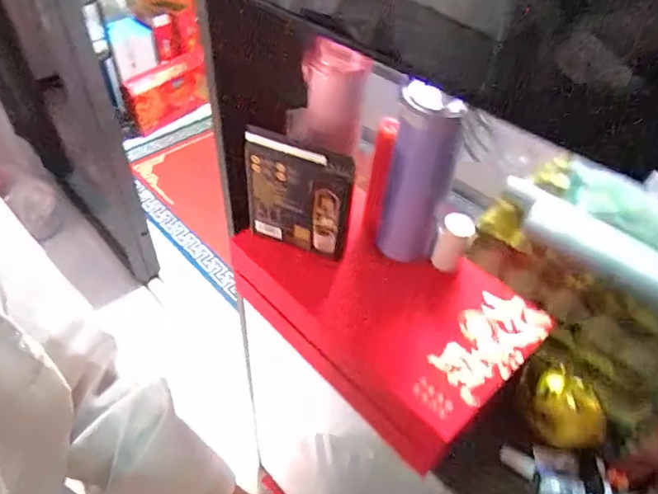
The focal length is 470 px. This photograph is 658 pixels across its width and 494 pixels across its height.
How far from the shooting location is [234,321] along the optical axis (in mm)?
1864

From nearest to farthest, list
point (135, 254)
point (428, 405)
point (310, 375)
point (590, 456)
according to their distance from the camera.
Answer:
point (428, 405), point (590, 456), point (310, 375), point (135, 254)

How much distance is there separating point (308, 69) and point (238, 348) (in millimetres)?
1467

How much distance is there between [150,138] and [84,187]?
848 mm

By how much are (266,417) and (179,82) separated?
174.6 centimetres

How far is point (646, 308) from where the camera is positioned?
552 mm

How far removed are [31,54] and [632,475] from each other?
1411 mm

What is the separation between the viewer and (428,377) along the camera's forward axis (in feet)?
1.636

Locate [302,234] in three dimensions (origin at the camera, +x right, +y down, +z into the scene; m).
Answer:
(-0.033, -0.015, 0.580)

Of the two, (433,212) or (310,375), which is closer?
(433,212)

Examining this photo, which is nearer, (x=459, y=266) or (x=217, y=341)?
(x=459, y=266)

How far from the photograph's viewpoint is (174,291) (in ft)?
6.124

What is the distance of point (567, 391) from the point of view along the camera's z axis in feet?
1.771

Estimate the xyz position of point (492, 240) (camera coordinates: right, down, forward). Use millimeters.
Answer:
(208, -8, 622)

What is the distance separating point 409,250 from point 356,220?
85mm

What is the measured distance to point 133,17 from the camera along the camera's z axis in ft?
7.606

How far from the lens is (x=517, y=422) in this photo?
55.0 centimetres

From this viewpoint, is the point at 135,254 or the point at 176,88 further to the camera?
the point at 176,88

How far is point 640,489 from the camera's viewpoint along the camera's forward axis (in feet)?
1.707

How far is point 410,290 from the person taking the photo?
57.9 cm

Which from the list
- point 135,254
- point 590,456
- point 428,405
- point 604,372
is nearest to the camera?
point 428,405

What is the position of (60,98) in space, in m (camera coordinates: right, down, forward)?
(-0.714, -0.396, 1.197)

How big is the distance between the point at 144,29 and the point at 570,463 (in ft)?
8.120
